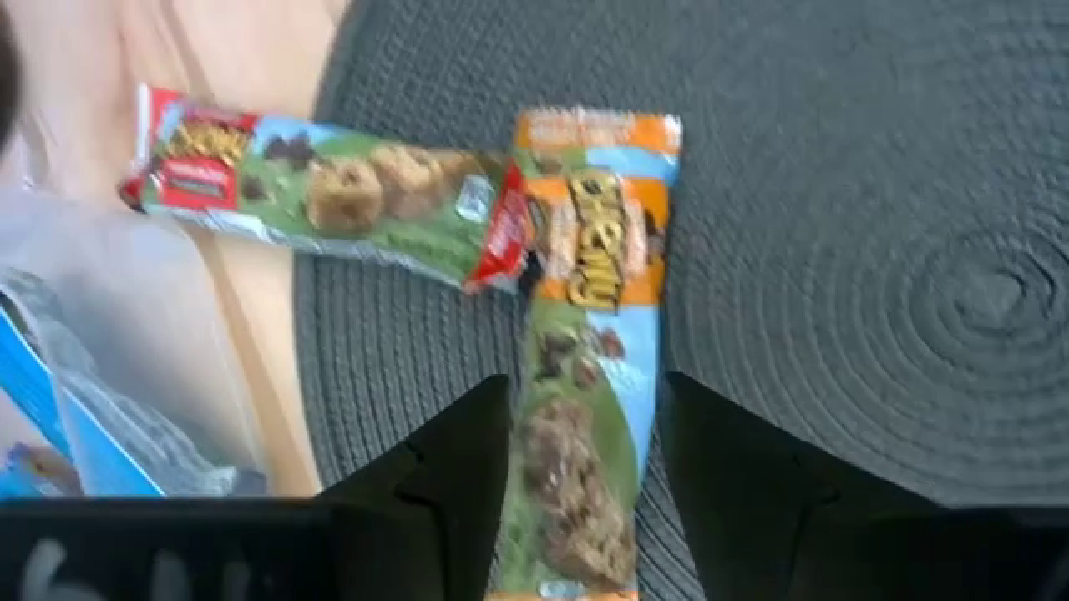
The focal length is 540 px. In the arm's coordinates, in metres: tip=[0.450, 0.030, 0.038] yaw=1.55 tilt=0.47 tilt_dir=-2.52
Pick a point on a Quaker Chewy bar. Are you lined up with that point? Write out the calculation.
Quaker Chewy bar: pixel (595, 156)
Going straight down, the gripper lands at: (605, 387)
Offset right in the image ~ -0.002 m
Offset up in the image ~ 0.056 m
Image right, in the arm's axes = (cos(yaw), sin(yaw)) = (cos(1.55), sin(1.55)) = (0.021, 1.000)
Image up, in the arm's axes = (-sin(yaw), cos(yaw)) = (-1.000, 0.021)
Move = offset right * image right + offset up * image up = -0.002 * (0.021, 1.000) + 0.056 * (-1.000, 0.021) = (-0.056, -0.001) m
New position = tip + move = (0.450, 0.030) + (-0.056, -0.001) = (0.394, 0.029) m
Length of the move = sqrt((-0.056)**2 + (-0.001)**2) = 0.056 m
Lined up (within 0.02 m)? 0.056 >= 0.02, so no
